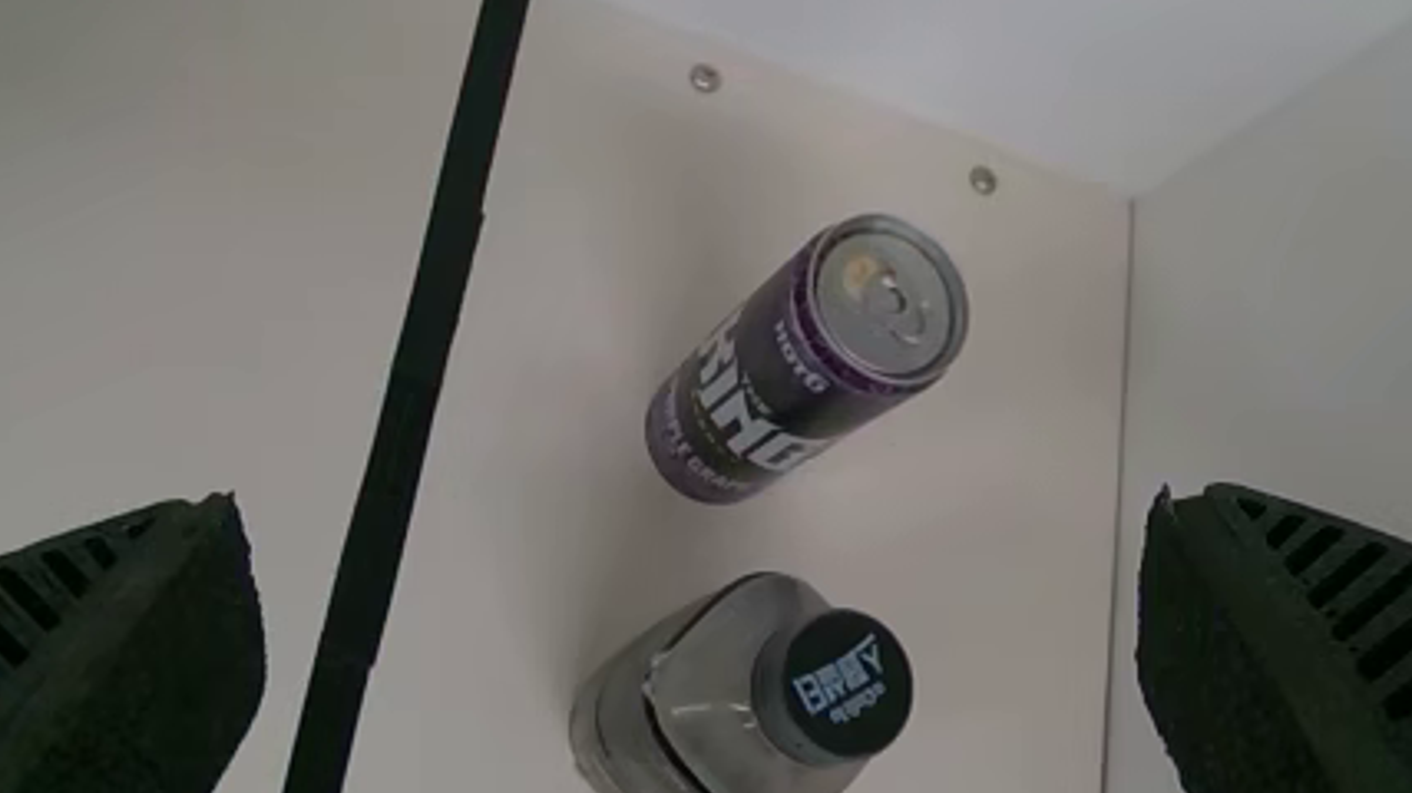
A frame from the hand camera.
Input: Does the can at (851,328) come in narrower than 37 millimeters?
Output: No.
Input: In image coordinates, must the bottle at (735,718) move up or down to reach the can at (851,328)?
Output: up
